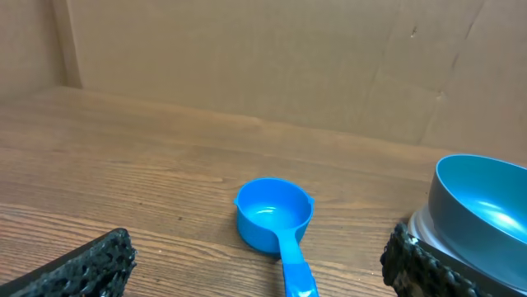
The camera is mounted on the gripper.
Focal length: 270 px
(1) How far must the fingertips go to be at the scoop at pixel (x=273, y=202), in millimeters? Digits only.
Solution: 255
(2) How far off is the blue bowl at pixel (x=478, y=190) from the hand's fingertips, in millimeters? Digits only.
Solution: 379
